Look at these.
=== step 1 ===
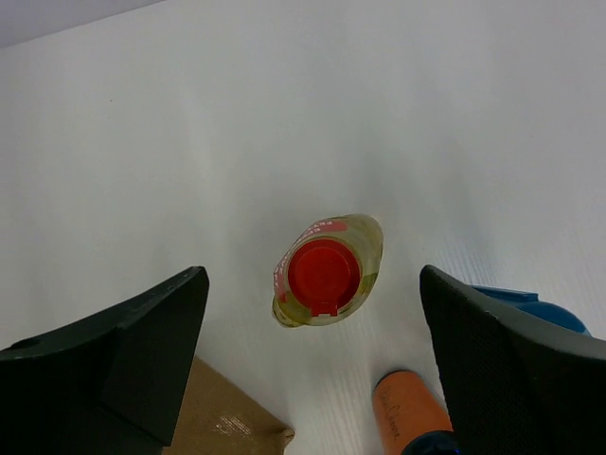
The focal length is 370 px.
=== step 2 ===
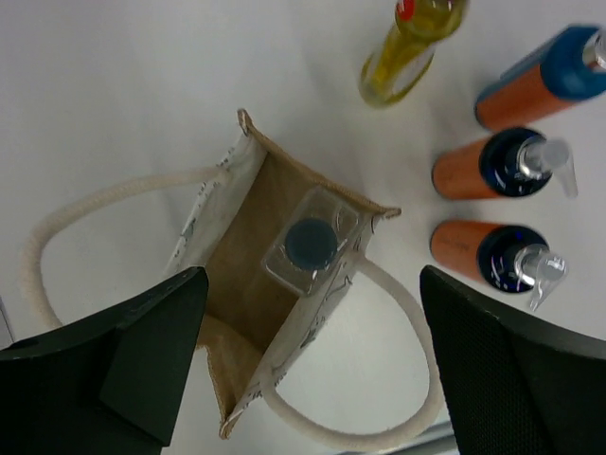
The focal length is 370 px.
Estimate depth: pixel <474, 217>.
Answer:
approx. 41.7 centimeters
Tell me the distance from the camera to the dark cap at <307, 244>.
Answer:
approx. 24.3 centimeters
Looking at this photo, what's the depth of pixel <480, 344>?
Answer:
approx. 9.5 centimeters
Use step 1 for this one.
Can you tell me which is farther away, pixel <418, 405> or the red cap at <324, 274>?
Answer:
pixel <418, 405>
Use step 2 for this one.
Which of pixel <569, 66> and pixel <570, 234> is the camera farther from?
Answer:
pixel <570, 234>
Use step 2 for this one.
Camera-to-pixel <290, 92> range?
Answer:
approx. 41.5 centimeters
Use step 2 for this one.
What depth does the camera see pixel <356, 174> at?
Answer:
approx. 41.7 centimeters
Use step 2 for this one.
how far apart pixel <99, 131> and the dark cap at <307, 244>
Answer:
approx. 32.4 centimeters
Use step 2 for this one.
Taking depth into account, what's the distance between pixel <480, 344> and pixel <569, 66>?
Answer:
approx. 27.1 centimeters
